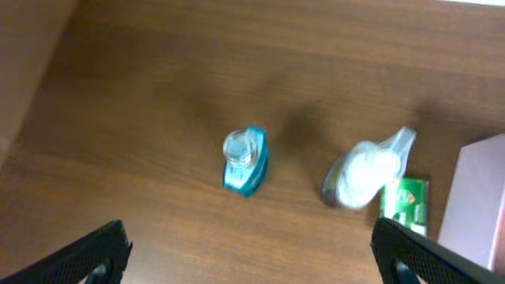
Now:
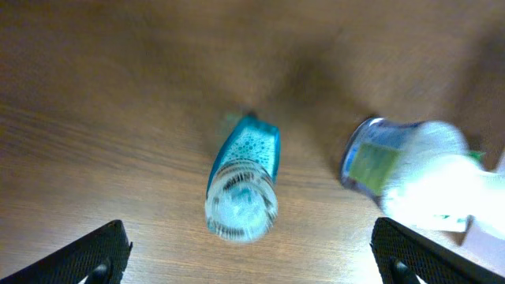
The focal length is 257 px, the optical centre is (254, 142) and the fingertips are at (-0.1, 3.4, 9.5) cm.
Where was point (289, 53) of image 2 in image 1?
[285, 113]
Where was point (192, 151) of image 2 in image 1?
[216, 171]
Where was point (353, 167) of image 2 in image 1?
[327, 183]
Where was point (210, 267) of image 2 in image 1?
[220, 265]
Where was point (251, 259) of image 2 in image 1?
[253, 261]
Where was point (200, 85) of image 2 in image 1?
[226, 130]
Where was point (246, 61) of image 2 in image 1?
[257, 117]
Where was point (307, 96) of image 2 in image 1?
[297, 140]
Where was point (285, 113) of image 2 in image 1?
[282, 150]
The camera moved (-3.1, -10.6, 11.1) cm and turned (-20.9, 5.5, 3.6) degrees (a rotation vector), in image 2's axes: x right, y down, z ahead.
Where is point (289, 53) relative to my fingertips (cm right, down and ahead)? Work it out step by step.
Same point in image 1: (285, 113)
Lens distortion: small
Without the rotation = (285, 113) rotated by (20.9, -5.5, -3.6) degrees = (257, 8)
Shift in y = 8 - 53 = -45 px
Pixels from centre = 8 - 142 = -134 px
Depth = (focal length * move down - pixels from centre * move ahead) / shift = (257 * (-10.6) - (-134) * 11.1) / (-45) = (-2724.2 - (-1487.4)) / (-45) = -1236.8 / (-45) = 27.5 cm
Right of the camera = (x - centre x) * depth / focal length = (289 - 254) * 27.5 / 257 = 3.7 cm
Down from the camera = (y - centre y) * depth / focal length = (53 - 142) * 27.5 / 257 = -9.5 cm
From the fingertips = (right, down, depth) - fingertips = (3.7, -9.5, 27.5) - (-0.1, 3.4, 9.5) = (3.8, -12.9, 18.0) cm
Would closing now pinch that exact spot? no
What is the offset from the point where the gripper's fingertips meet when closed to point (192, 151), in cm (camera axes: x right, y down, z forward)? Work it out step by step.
Same point in image 1: (216, 171)
Lens distortion: small
Without the rotation = (216, 171) rotated by (20.9, -5.5, -3.6) degrees = (188, 79)
Shift in y = 79 - 151 = -72 px
Pixels from centre = 79 - 142 = -63 px
Depth = (focal length * move down - pixels from centre * move ahead) / shift = (257 * (-10.6) - (-63) * 11.1) / (-72) = (-2724.2 - (-699.3)) / (-72) = -2024.9 / (-72) = 28.1 cm
Right of the camera = (x - centre x) * depth / focal length = (192 - 254) * 28.1 / 257 = -6.8 cm
Down from the camera = (y - centre y) * depth / focal length = (151 - 142) * 28.1 / 257 = 1.0 cm
From the fingertips = (right, down, depth) - fingertips = (-6.8, 1.0, 28.1) - (-0.1, 3.4, 9.5) = (-6.7, -2.4, 18.6) cm
Would closing now pinch that exact spot? no
